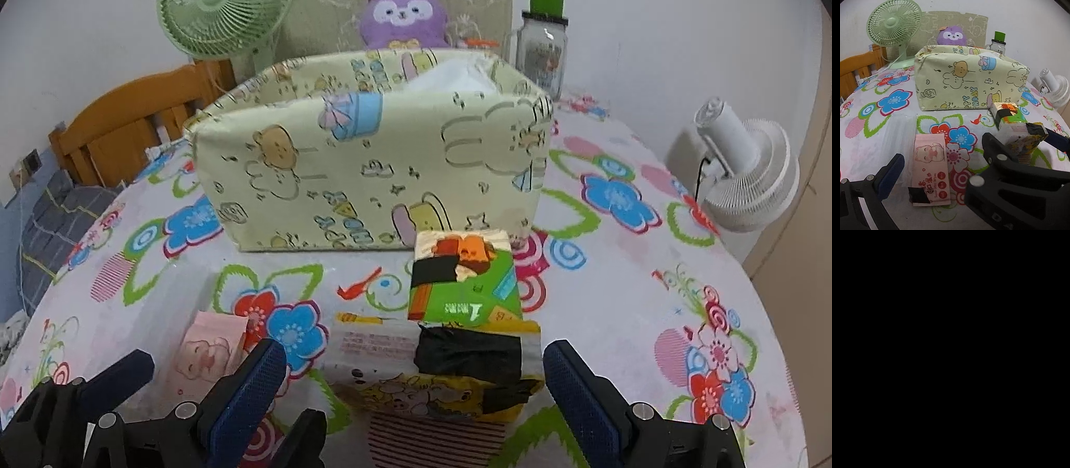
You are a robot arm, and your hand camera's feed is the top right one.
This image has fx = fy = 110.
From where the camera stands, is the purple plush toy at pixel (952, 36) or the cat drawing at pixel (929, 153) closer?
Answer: cat drawing
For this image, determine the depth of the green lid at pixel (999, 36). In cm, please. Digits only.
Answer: 33.6
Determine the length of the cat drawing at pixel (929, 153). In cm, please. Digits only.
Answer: 3.5
